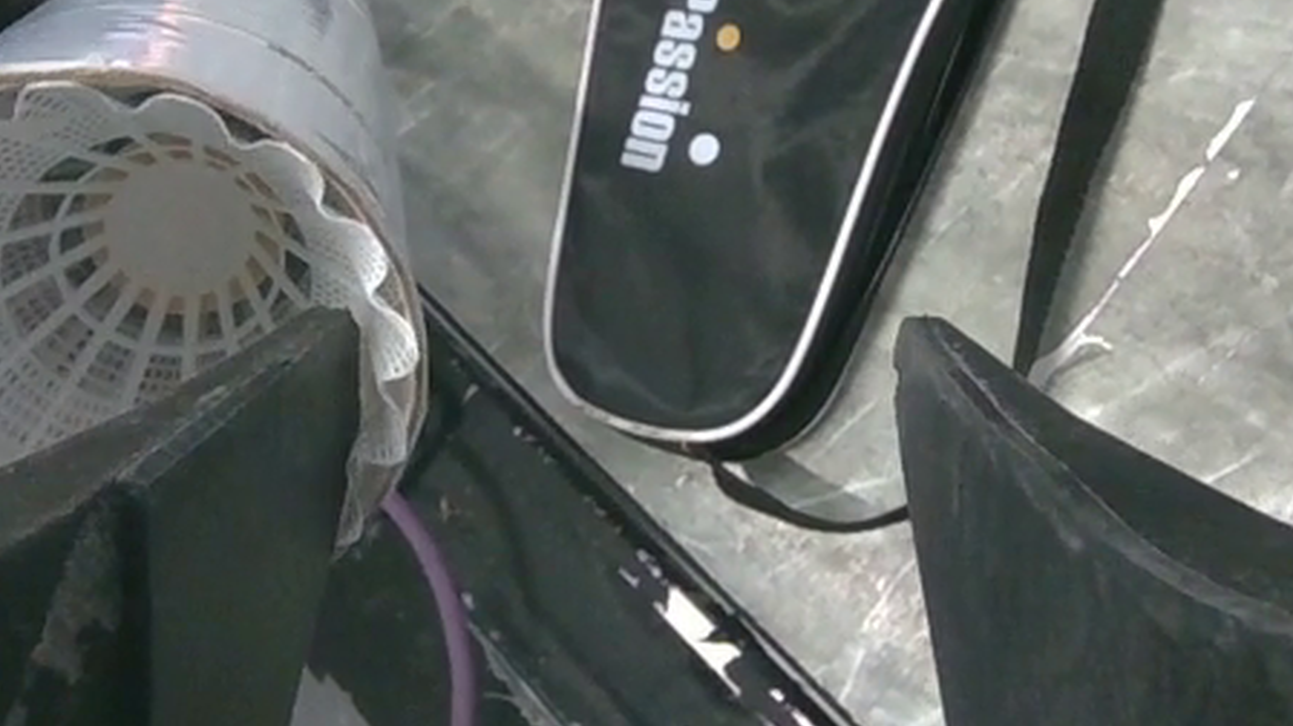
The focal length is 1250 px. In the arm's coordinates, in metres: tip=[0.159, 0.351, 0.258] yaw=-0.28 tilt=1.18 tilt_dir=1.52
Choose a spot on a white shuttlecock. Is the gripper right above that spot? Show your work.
White shuttlecock: at (93, 240)
Spot straight below the gripper: (1073, 429)
Gap right in the image ≈ -0.072 m
Gap up in the image ≈ 0.016 m
Image right, in the arm's axes = (cos(yaw), sin(yaw)) = (cos(-0.28), sin(-0.28)) = (0.961, -0.276)
Image up, in the arm's axes = (-sin(yaw), cos(yaw)) = (0.276, 0.961)
Move = gap right × image right + gap up × image up = -0.072 × (0.961, -0.276) + 0.016 × (0.276, 0.961) = (-0.065, 0.035) m
Goal = tip + move = (0.159, 0.351) + (-0.065, 0.035) = (0.094, 0.386) m
Length of the move = √((-0.065)² + 0.035²) = 0.074 m
Lined up (within 0.02 m)? 0.074 ≥ 0.02, so no
